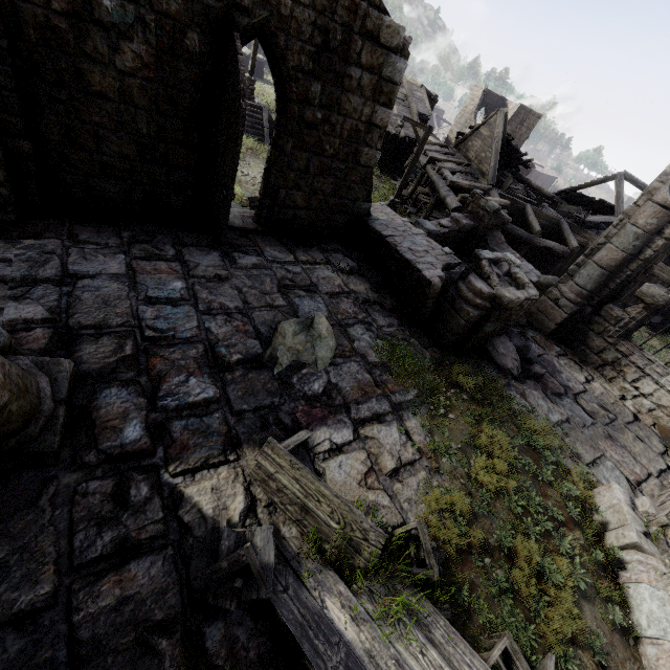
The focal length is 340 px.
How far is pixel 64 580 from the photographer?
309 centimetres

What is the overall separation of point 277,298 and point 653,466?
9.49 meters

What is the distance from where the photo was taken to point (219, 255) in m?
7.58

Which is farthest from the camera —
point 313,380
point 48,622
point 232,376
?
point 313,380

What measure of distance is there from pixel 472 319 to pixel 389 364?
2.29 metres

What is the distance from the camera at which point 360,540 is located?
12.7ft

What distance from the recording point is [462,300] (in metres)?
7.52

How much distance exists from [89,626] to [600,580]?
659 centimetres

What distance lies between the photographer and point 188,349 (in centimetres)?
540

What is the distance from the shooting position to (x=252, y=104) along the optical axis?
19969mm

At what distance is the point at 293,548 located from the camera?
3906mm

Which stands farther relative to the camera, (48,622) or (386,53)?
(386,53)

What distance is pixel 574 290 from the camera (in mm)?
10133

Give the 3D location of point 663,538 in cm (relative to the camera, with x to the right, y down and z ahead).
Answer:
(535, 332, 546)

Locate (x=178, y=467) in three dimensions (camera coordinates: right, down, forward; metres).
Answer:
(-1.92, 1.63, 4.12)

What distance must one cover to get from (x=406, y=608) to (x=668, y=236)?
1077 centimetres

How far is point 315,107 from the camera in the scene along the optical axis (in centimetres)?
739

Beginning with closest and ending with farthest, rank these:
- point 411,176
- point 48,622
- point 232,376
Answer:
point 48,622, point 232,376, point 411,176

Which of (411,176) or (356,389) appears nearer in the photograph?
(356,389)

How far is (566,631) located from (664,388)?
8.20 metres

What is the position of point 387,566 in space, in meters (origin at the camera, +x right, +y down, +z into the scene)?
(0.62, 2.71, 3.92)

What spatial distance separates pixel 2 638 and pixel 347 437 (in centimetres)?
399

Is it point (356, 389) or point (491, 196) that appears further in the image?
point (491, 196)
